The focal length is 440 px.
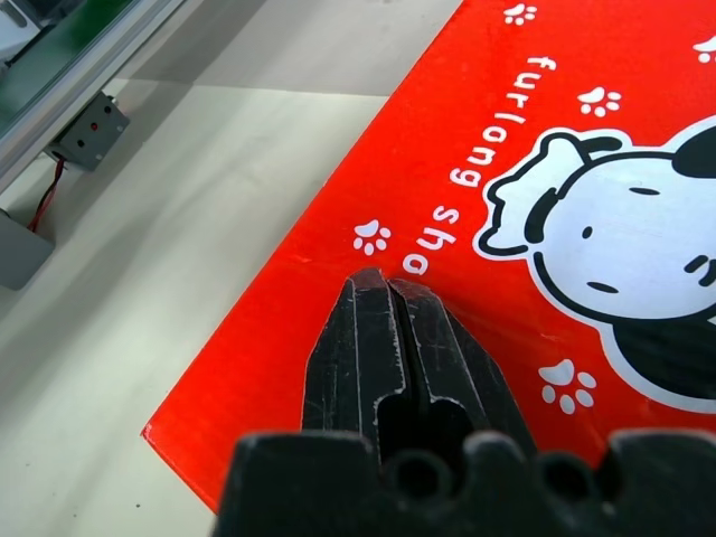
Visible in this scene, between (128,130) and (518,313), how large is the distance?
1.147 ft

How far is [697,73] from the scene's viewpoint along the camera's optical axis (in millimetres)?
121

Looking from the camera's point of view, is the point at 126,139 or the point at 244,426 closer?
the point at 244,426

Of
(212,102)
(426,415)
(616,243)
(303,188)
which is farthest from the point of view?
(212,102)

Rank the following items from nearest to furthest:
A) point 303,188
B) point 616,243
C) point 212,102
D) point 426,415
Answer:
point 426,415
point 616,243
point 303,188
point 212,102

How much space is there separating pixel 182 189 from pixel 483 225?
0.216m

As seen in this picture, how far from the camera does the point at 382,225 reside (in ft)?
0.415

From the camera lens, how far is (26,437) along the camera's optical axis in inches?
8.28

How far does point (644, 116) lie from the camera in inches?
4.73

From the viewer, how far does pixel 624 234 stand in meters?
0.106

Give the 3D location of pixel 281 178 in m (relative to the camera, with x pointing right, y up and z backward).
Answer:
(-0.041, 0.051, -0.249)

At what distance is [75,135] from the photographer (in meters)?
0.332

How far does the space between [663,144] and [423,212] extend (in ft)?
0.212

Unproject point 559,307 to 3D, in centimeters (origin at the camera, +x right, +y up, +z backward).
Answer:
(4.7, -0.9, -10.1)

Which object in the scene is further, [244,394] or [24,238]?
[24,238]

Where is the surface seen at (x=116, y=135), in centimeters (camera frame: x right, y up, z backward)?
(-18.9, 10.5, -34.7)

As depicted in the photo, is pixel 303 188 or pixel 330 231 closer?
pixel 330 231

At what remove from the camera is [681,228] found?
0.334 ft

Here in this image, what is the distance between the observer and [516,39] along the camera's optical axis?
14.5 centimetres

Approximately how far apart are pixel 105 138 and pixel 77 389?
21.5cm

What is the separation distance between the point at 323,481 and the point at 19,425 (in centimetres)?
23.6

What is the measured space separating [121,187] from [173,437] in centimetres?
24.8

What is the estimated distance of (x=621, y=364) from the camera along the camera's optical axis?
0.303 feet
